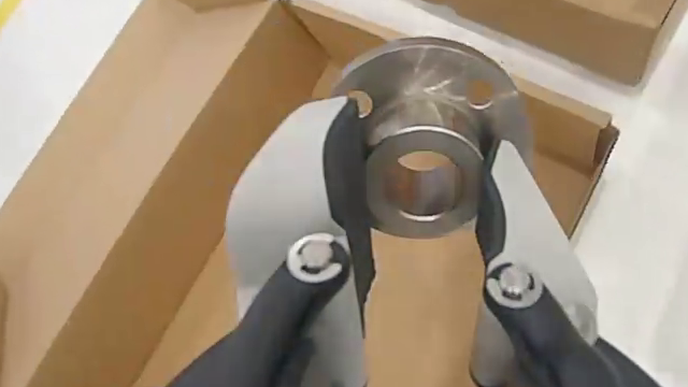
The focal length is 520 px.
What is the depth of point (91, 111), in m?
0.469
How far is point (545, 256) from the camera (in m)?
0.096
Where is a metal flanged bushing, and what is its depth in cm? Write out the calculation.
Pixel: (434, 103)
Opposite edges: (410, 39), (467, 221)
Apparent size = √((467 - 410)² + (221 - 39)²) = 191 px
Physical size ≈ 4.8 cm
Depth = focal length × physical size / apparent size = 520 × 4.8 / 191 = 13.1 cm
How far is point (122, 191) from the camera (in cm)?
33.8
